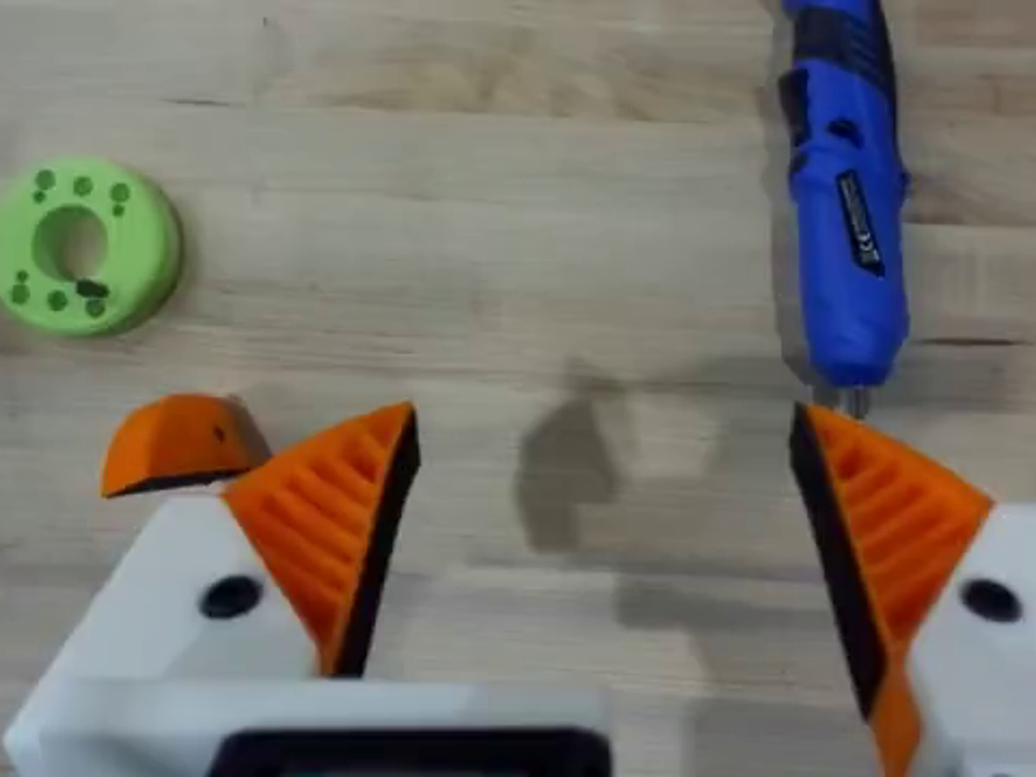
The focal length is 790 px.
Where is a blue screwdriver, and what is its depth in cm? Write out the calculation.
Pixel: (847, 180)
Edges: (794, 211), (903, 199)
Apparent span = sqrt((903 - 794)**2 + (211 - 199)**2) = 110 px
Actual span ~ 4.9 cm
Distance = focal length * actual span / apparent span = 790 * 4.9 / 110 = 35.2 cm
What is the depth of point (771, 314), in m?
0.39
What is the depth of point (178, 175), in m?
0.40
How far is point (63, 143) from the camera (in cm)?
40.6
